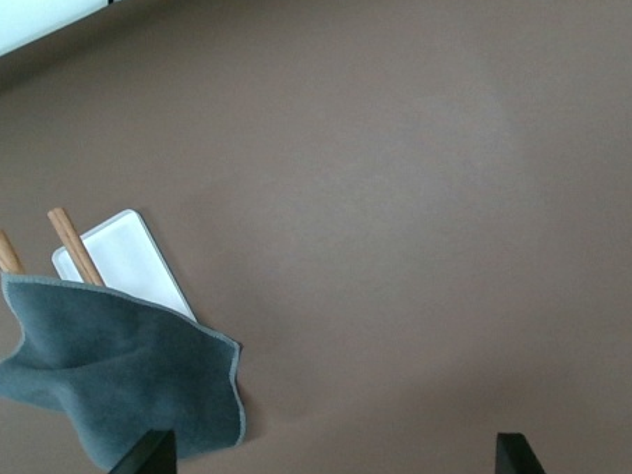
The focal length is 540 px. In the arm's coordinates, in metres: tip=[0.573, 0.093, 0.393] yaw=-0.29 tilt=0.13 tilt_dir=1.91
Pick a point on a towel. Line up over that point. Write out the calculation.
Towel: pixel (117, 377)
Going straight down, the gripper lands at: (393, 303)
Offset right in the picture ≈ -0.220 m
Offset up in the picture ≈ -0.045 m
Picture right, in the arm's axes = (cos(yaw), sin(yaw)) = (cos(-0.29), sin(-0.29)) = (0.958, -0.286)
Picture up, in the arm's axes = (-sin(yaw), cos(yaw)) = (0.286, 0.958)
Move = offset right × picture right + offset up × picture up = -0.220 × (0.958, -0.286) + (-0.045) × (0.286, 0.958) = (-0.224, 0.020) m
Goal = tip + move = (0.573, 0.093) + (-0.224, 0.020) = (0.349, 0.113) m
Distance to move = √((-0.224)² + 0.020²) = 0.225 m
Lined up already (within 0.02 m)? 0.225 ≥ 0.02, so no
